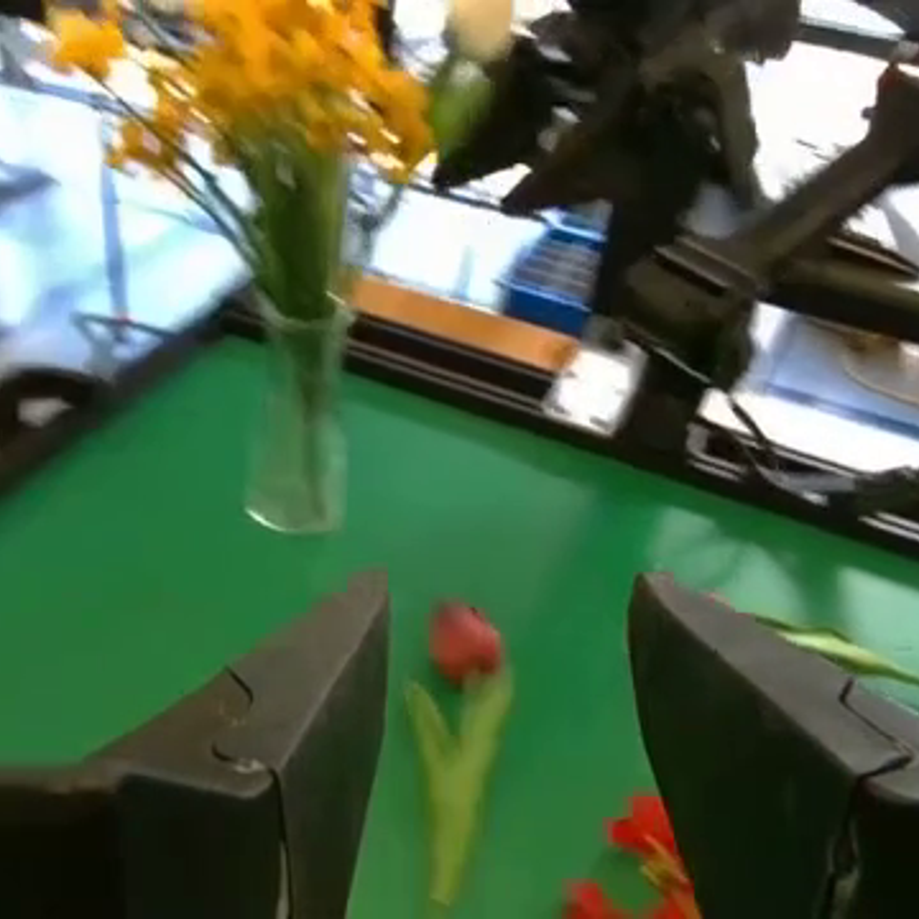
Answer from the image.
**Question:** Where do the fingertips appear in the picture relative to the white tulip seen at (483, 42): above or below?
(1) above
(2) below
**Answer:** (2)

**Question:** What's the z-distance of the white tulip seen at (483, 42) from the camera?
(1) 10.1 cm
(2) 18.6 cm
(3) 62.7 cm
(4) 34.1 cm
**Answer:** (4)

